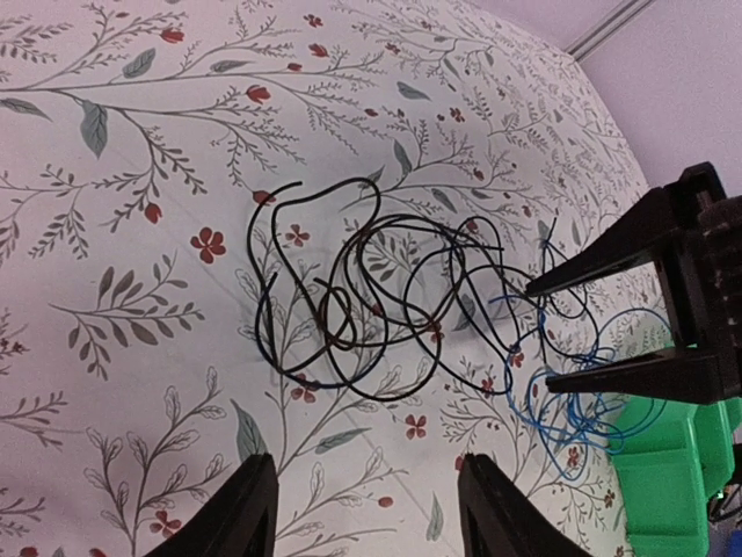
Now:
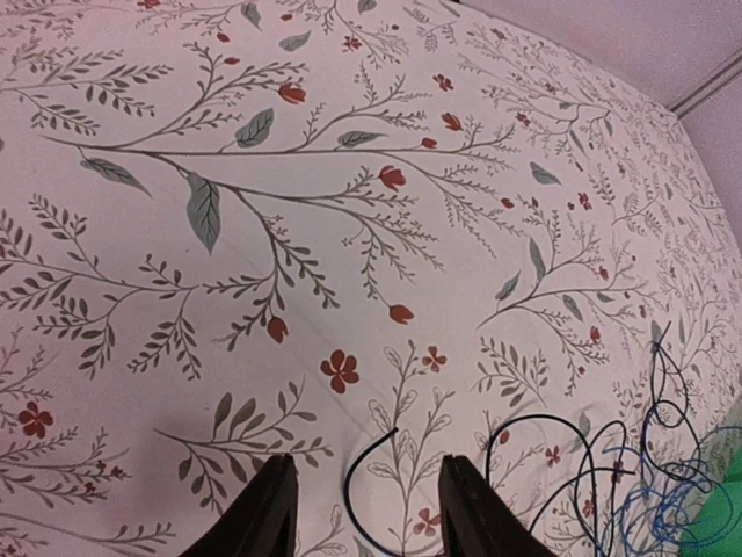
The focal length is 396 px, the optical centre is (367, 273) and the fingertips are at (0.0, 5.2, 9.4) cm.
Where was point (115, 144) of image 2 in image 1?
[24, 86]
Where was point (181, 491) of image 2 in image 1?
[71, 359]
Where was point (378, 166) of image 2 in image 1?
[245, 85]
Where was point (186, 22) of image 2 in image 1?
out of view
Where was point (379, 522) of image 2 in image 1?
[256, 385]
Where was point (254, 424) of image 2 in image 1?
[133, 292]
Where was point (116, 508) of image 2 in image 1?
[18, 383]
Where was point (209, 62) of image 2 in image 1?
[103, 17]
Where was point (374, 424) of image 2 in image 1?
[242, 290]
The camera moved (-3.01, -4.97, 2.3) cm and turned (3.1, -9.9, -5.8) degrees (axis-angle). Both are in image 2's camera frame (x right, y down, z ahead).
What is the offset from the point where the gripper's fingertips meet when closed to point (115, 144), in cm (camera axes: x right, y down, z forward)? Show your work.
Match in image 1: (24, 86)
Lens distortion: too large to triangulate
Depth ≈ 15.5 cm
Right of the camera ≈ -12.0 cm
Down from the camera ≈ -6.1 cm
From the fingertips = (right, down, depth) − fingertips = (-12.0, -6.1, 15.5) − (0.0, 5.2, 9.4) = (-12.0, -11.3, 6.1) cm
Between the fingers? no
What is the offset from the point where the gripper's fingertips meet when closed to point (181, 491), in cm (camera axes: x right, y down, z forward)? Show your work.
Match in image 1: (71, 359)
Lens distortion: too large to triangulate
Depth ≈ 12.0 cm
Right of the camera ≈ -6.9 cm
Down from the camera ≈ 8.1 cm
From the fingertips = (right, down, depth) − fingertips = (-6.9, 8.1, 12.0) − (0.0, 5.2, 9.4) = (-6.9, 2.9, 2.6) cm
Between the fingers? no
